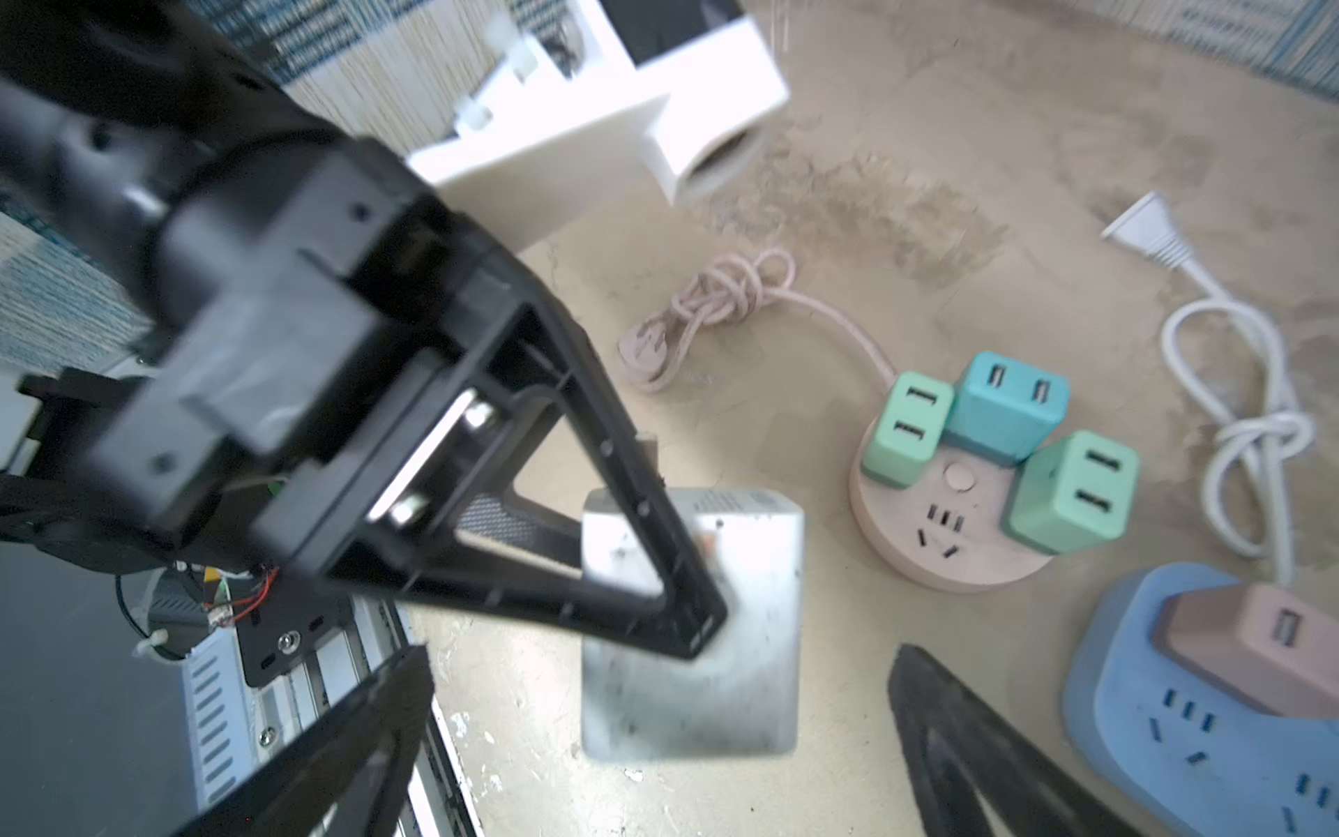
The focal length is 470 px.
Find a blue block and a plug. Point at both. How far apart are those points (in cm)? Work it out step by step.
Blue block: at (1011, 402), depth ≈ 20.9 cm
Plug: at (1067, 513), depth ≈ 18.9 cm
Difference across the image ≈ 4.2 cm
Depth difference = 20.9 - 18.9 = 2.0 cm
Straight-line distance = sqrt(difference across the image^2 + depth difference^2) = sqrt(4.2^2 + 2.0^2) = 4.7 cm
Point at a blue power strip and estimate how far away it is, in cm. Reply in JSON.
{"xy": [1220, 780], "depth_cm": 18.0}
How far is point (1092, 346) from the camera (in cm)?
28.9
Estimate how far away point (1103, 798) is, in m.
0.205
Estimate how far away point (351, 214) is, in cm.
7.1
